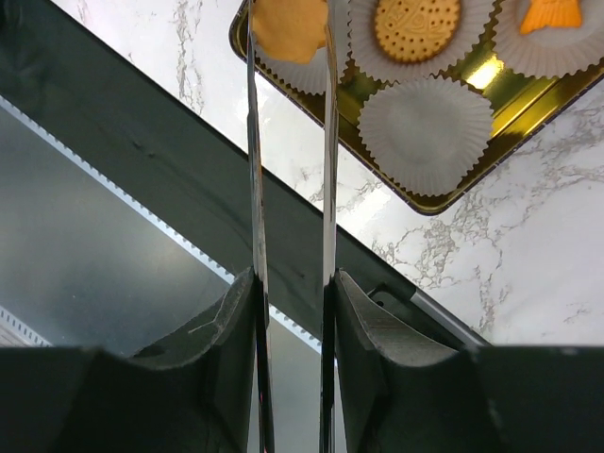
Q1. i need the depth for the surface at (59,194)
(1) 27 cm
(2) 41 cm
A1. 2

Q2. In terms of depth, which comes first from the camera: the surface at (105,102) or the surface at (87,268)?
(1) the surface at (105,102)
(2) the surface at (87,268)
A2. 1

Q3. How far is the surface at (444,123) from where the picture was taken?
(1) 6 cm
(2) 9 cm
(3) 14 cm
(4) 22 cm
A3. 4

Q4. Determine the distance from the surface at (428,152) to the surface at (105,102).
(1) 28 cm
(2) 58 cm
(3) 14 cm
A4. 1

